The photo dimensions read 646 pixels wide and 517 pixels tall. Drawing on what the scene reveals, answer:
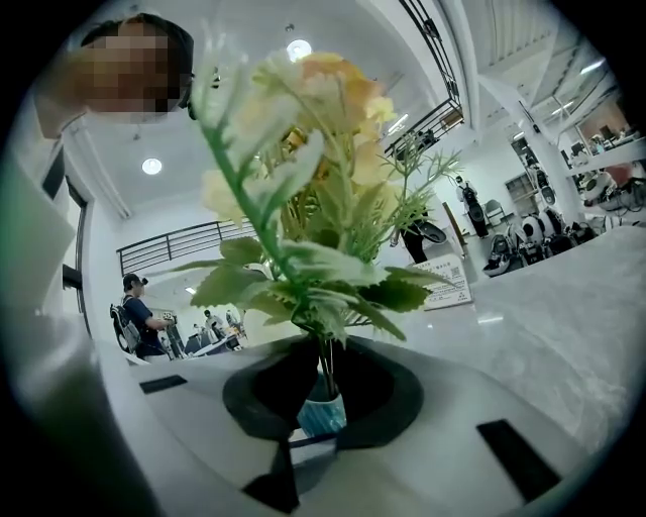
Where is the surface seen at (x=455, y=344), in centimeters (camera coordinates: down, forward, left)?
(13.8, 18.6, -21.2)

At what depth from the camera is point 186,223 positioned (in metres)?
3.479

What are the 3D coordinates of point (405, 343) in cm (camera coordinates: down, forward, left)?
(16.9, 26.6, -15.9)

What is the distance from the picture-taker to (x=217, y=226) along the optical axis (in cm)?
386.6

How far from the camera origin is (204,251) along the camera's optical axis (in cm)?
357.5

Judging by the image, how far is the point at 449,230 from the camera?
7.507 feet

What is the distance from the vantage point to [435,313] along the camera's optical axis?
1.001 ft

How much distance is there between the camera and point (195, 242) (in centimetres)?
351.6

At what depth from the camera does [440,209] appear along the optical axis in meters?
2.532

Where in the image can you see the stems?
(325, 369)

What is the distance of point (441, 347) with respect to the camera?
200mm
